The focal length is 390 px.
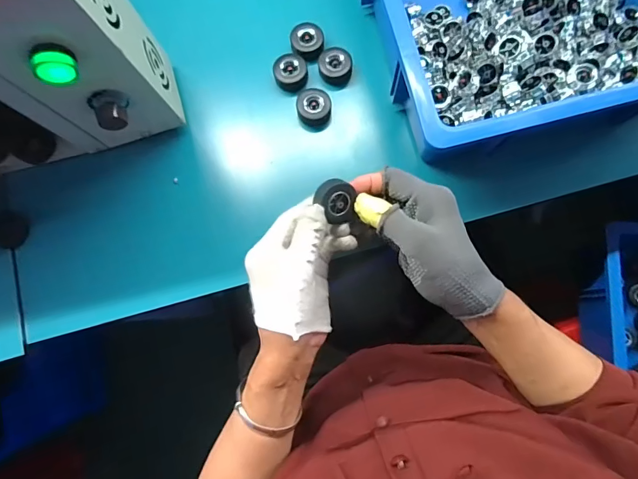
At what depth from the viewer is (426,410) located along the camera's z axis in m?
0.35

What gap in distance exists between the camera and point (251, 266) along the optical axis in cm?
35.3

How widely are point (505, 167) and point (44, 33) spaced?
1.458 ft

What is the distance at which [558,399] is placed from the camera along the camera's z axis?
0.36 meters

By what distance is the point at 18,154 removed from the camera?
0.41m

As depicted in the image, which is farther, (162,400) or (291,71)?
(162,400)

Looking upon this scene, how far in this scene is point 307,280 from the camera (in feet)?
1.06

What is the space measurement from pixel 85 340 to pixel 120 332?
0.10m

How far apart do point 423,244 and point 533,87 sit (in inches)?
7.70

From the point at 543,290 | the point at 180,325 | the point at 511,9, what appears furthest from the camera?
the point at 180,325

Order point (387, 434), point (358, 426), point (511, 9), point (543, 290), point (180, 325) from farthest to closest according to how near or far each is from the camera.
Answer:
point (180, 325) → point (543, 290) → point (511, 9) → point (358, 426) → point (387, 434)

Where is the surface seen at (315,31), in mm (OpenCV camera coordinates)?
(-3, -232, 439)

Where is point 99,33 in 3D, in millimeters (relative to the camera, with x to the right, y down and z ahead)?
(-155, -146, 286)

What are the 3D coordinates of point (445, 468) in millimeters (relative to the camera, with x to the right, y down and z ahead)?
(88, 157, 268)

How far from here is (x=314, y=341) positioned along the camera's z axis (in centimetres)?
34.8

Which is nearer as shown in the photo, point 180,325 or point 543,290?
point 543,290

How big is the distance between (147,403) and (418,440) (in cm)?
105.4

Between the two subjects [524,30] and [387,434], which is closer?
[387,434]

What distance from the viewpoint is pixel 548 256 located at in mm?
1079

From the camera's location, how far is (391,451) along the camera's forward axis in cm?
30.0

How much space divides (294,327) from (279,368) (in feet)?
0.14

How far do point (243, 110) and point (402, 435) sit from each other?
2.035 feet

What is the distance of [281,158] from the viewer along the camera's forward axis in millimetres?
810
